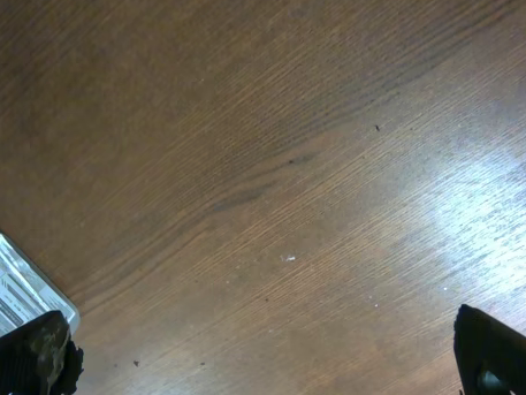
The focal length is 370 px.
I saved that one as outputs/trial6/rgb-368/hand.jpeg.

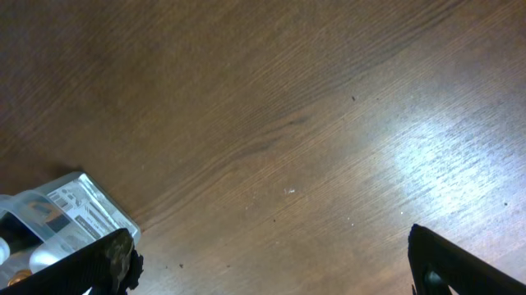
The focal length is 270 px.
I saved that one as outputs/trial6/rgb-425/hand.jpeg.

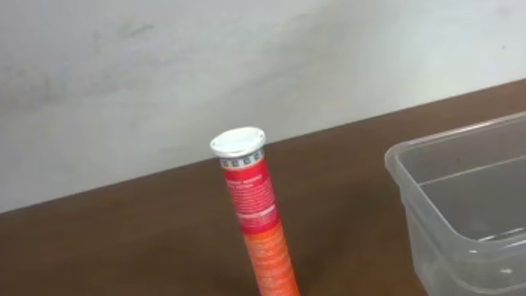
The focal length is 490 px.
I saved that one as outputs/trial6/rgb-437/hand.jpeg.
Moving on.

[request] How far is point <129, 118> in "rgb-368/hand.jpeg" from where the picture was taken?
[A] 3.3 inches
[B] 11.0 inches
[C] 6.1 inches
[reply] B
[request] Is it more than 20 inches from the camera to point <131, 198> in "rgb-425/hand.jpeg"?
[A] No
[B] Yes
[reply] A
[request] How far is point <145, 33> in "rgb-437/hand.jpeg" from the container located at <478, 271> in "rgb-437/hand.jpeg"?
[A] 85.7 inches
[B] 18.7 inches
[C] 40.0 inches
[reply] B
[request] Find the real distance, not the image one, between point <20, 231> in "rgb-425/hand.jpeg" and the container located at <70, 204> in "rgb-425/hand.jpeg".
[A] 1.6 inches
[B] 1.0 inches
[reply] A
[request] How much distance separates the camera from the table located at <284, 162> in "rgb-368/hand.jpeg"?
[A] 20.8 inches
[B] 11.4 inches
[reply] B
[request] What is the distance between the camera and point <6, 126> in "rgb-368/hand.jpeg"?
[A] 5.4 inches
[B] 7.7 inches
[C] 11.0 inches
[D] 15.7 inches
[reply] C
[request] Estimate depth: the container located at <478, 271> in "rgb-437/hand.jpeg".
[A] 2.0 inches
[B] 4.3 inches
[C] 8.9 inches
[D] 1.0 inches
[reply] C
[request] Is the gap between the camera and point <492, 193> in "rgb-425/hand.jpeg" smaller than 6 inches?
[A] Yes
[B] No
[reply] B
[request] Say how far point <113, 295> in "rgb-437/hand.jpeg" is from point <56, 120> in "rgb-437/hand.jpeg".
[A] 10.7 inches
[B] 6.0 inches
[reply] A
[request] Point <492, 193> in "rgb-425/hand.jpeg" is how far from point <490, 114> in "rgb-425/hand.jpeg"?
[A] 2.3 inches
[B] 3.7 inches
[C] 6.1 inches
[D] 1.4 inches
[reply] B
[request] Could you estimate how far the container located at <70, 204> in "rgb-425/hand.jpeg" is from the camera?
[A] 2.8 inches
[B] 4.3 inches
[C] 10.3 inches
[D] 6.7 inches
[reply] C
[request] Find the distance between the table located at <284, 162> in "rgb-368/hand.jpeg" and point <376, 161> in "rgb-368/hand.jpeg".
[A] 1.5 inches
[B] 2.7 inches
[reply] B
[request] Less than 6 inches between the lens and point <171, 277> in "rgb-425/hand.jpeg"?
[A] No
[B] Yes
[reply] A
